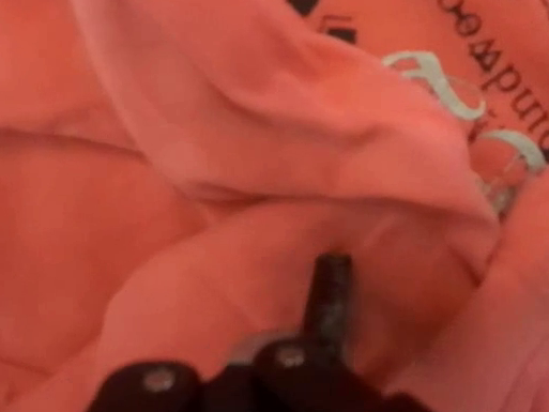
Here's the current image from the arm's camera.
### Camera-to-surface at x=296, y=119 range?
15.2cm from the camera.

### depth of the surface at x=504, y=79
I'd estimate 16.8cm.

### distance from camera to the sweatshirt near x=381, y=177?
The sweatshirt near x=381, y=177 sits about 15.4cm away.

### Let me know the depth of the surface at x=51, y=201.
Looks like 18.6cm.

